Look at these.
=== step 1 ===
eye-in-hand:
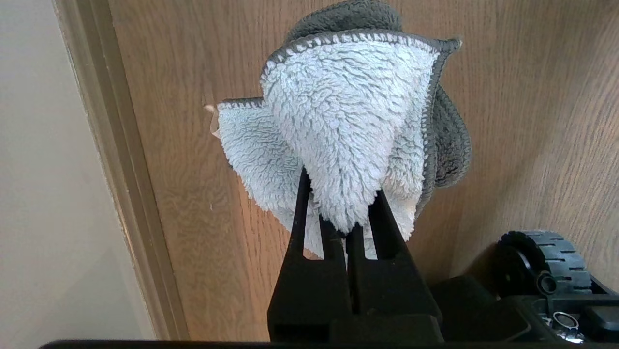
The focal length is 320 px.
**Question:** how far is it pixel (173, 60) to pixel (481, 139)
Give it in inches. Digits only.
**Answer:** 17.8

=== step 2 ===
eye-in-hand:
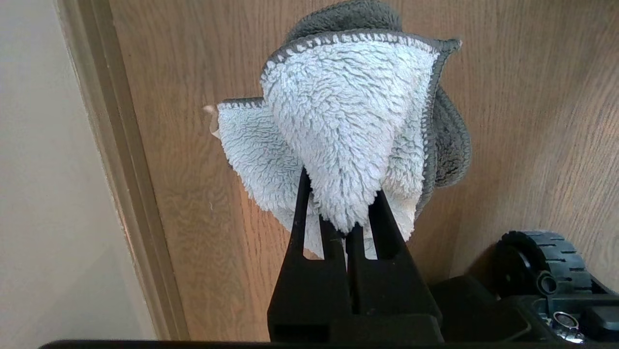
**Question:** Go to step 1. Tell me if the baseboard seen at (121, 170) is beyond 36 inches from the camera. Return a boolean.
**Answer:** False

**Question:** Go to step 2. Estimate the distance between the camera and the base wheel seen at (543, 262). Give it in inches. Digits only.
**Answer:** 16.2

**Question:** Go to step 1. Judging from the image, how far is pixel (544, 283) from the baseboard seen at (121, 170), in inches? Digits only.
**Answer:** 22.8

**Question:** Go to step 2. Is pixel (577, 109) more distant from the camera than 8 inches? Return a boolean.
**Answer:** True

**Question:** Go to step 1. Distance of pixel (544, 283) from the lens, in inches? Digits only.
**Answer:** 14.8

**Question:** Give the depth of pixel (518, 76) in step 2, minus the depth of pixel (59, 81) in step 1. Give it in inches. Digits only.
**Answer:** 3.1

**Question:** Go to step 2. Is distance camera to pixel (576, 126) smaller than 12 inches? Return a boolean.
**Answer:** False

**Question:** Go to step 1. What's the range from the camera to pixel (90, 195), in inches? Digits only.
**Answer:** 15.8

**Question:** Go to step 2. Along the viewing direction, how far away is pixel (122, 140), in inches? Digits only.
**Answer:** 17.4

